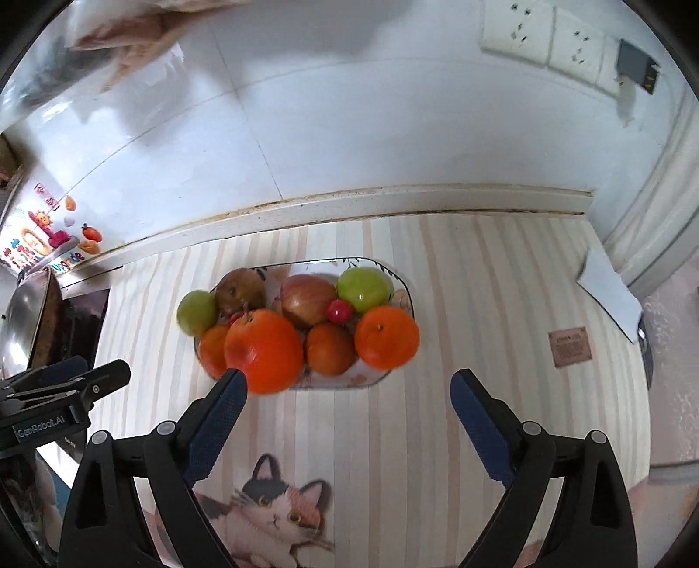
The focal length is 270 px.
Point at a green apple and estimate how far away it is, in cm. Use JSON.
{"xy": [362, 286], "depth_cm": 28.2}
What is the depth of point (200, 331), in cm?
28.2
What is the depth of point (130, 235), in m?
0.400
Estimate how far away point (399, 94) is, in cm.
23.1
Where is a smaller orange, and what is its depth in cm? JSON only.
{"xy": [387, 336], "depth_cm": 24.0}
